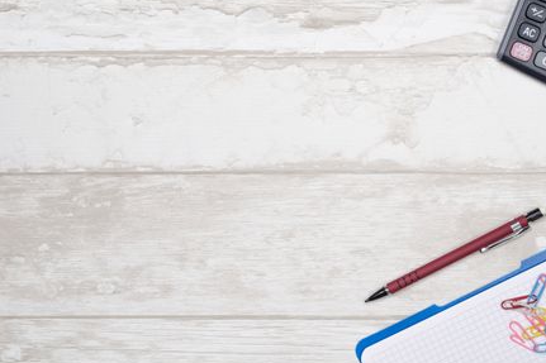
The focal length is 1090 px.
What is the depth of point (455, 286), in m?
0.78
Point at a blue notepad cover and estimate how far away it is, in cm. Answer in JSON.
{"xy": [483, 289], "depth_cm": 77.9}
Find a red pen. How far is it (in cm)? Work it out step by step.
Pixel: (463, 252)
Opposite edges: (365, 301), (545, 213)
Span in the image = √((545 - 365)² + (301 - 213)²) = 200 px
Real span ≈ 14.3 cm
Depth = focal length × real span / span in the image = 1090 × 14.3 / 200 = 77.9 cm
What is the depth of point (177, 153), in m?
0.80
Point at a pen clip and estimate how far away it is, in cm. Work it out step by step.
Pixel: (507, 238)
Opposite edges: (482, 252), (528, 225)
Span in the image = √((528 - 482)² + (252 - 225)²) = 53 px
Real span ≈ 3.8 cm
Depth = focal length × real span / span in the image = 1090 × 3.8 / 53 = 78.2 cm
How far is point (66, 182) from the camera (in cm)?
79.9
